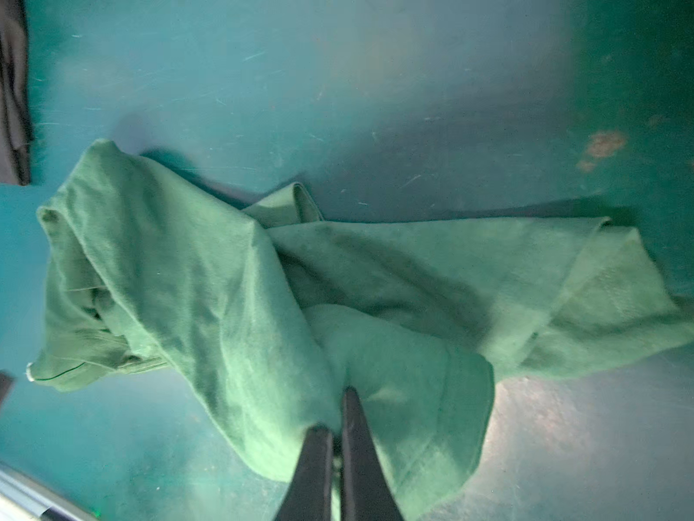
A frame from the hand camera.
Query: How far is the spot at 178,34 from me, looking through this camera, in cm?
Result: Approx. 23.2 cm
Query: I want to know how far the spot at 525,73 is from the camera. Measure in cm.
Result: Approx. 16.8 cm
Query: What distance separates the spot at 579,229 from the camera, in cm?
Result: Approx. 16.5 cm
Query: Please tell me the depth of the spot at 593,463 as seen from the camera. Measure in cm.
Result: Approx. 19.2 cm
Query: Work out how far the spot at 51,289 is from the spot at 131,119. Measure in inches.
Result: Approx. 6.4 in
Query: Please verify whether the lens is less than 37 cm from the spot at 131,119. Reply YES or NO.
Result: YES
